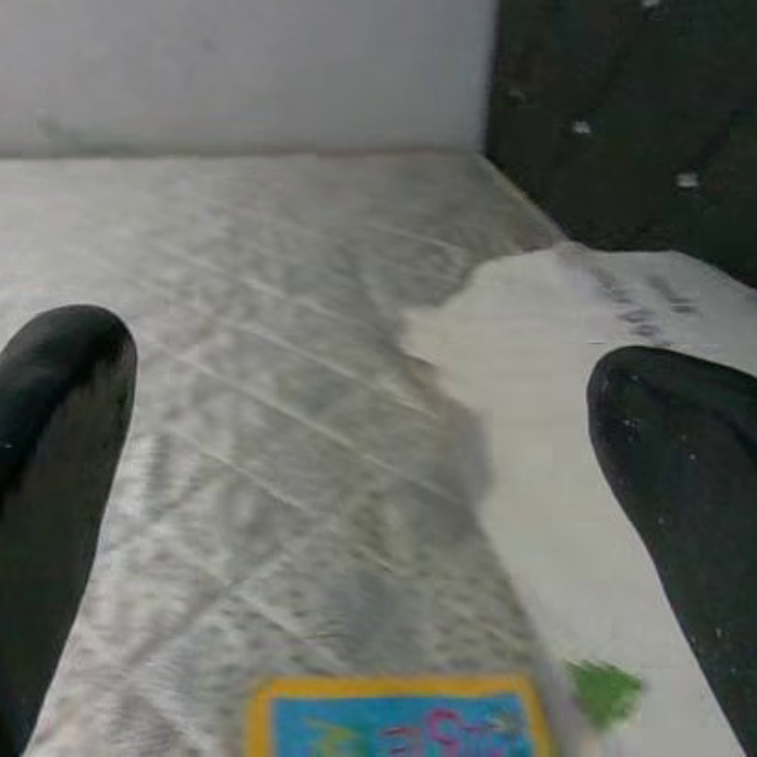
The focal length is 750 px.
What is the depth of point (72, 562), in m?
0.083
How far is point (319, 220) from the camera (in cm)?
118.4
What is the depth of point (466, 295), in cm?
77.0
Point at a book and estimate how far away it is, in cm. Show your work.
Position in the image: (400, 721)
Endpoints: (245, 715), (546, 715)
Apparent size = 546 - 245 = 301 px
Real size ~ 19.1 cm
Distance = focal length * real size / apparent size = 750 * 19.1 / 301 = 47.6 cm
